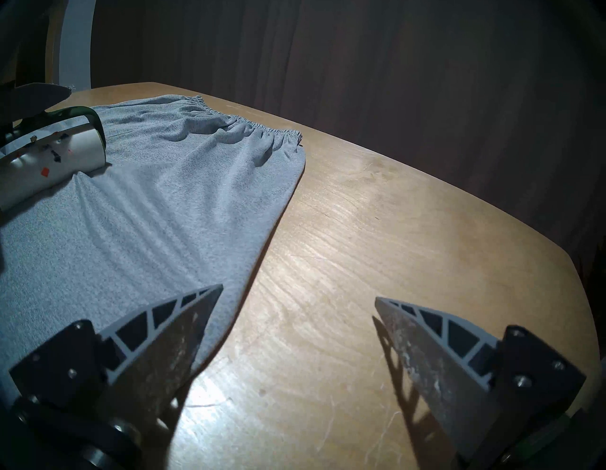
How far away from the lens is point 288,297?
12.6 cm

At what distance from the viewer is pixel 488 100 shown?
26.48 inches

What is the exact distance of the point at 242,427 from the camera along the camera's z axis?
0.246 feet

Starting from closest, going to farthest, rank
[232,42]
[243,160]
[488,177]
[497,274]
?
[497,274] → [243,160] → [488,177] → [232,42]

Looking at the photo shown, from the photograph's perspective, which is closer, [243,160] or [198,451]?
[198,451]

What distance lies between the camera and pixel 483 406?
0.045 meters

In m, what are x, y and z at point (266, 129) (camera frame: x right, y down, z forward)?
(-0.050, -0.159, 0.342)

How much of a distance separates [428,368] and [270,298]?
8.0 centimetres

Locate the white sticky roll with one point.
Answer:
(48,161)

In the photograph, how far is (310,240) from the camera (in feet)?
0.556

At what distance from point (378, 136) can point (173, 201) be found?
3.321 feet

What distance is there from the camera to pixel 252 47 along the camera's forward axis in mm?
1093

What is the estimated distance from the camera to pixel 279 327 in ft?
0.364

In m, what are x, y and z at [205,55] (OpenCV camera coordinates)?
(-0.593, -1.134, 1.289)

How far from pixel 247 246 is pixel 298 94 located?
3.861ft

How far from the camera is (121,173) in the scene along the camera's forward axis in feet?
0.611

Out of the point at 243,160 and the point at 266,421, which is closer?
the point at 266,421

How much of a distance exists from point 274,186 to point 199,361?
0.161 meters
